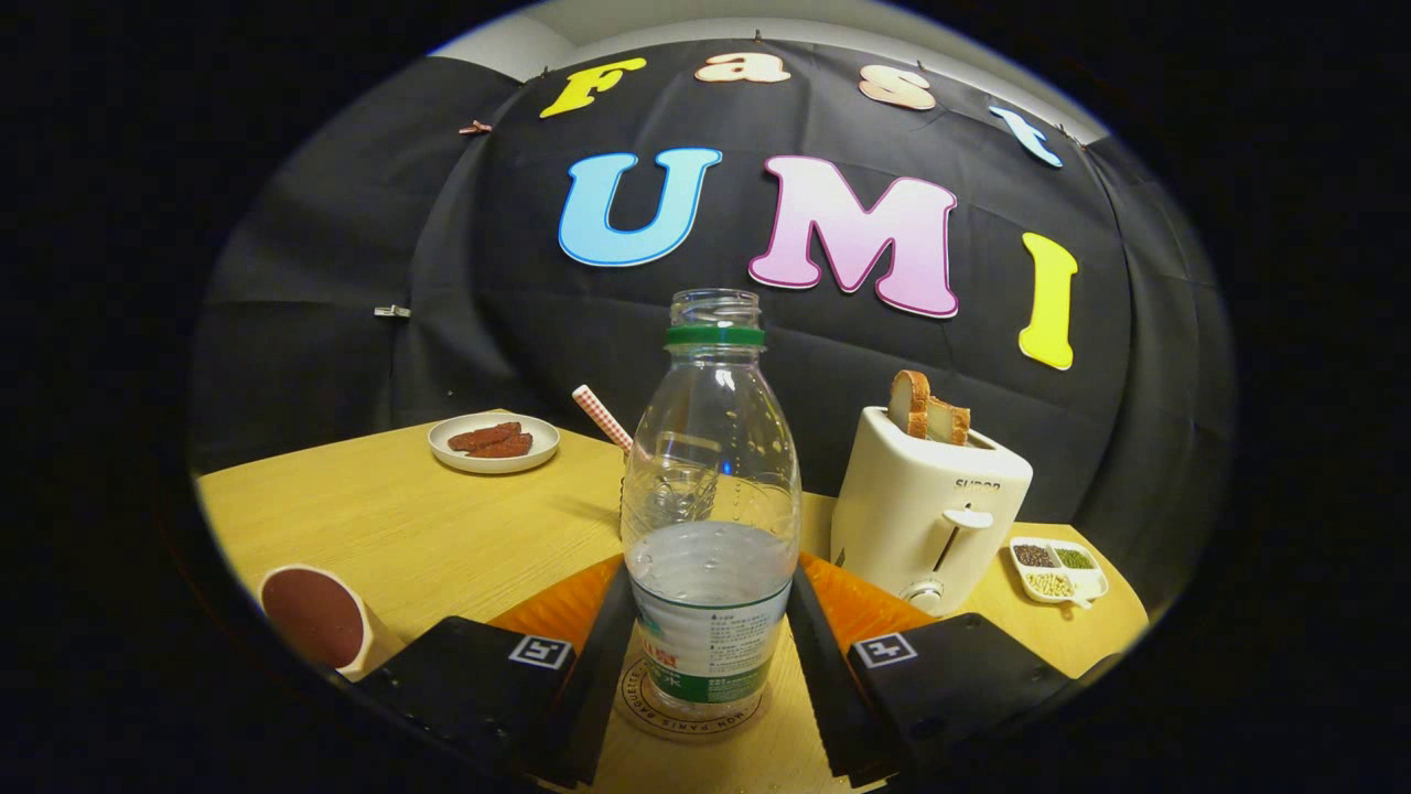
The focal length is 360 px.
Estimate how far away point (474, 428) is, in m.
0.523
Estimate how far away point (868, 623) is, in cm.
8.2
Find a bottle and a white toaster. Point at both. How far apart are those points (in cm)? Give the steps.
Bottle: pixel (712, 494), depth ~ 10.0 cm
White toaster: pixel (933, 494), depth ~ 18.9 cm
Gap across the image ~ 13.8 cm
Depth gap = 18.9 - 10.0 = 8.9 cm
Distance = sqrt(gap across the image**2 + depth gap**2) = sqrt(13.8**2 + 8.9**2) = 16.4 cm
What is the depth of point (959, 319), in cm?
46.6
